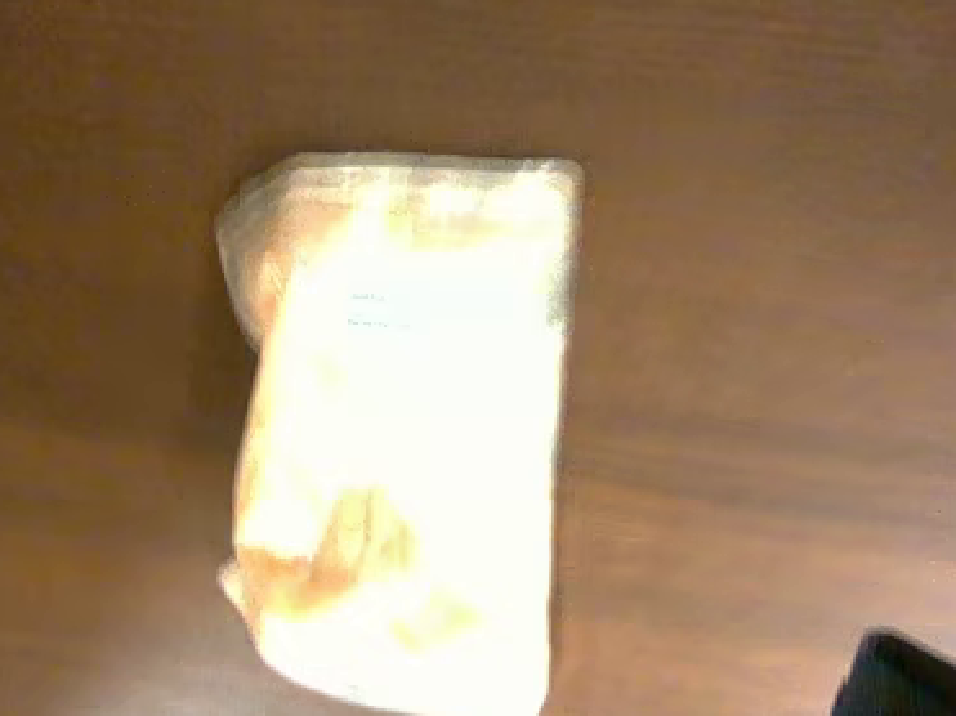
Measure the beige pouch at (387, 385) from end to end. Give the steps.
Real span ≈ 21.6 cm
Endpoints: (368, 703), (402, 155)
Span in pixels = √((402 - 368)² + (703 - 155)²) = 549 px
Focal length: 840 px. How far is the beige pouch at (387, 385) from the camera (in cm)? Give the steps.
Depth = focal length × real span / span in pixels = 840 × 21.6 / 549 = 33.0 cm
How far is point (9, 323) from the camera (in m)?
0.35
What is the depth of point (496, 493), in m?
0.32
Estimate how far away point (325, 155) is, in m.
0.33
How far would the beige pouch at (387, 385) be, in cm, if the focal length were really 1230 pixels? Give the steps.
Depth = focal length × real span / span in pixels = 1230 × 21.6 / 549 = 48.4 cm
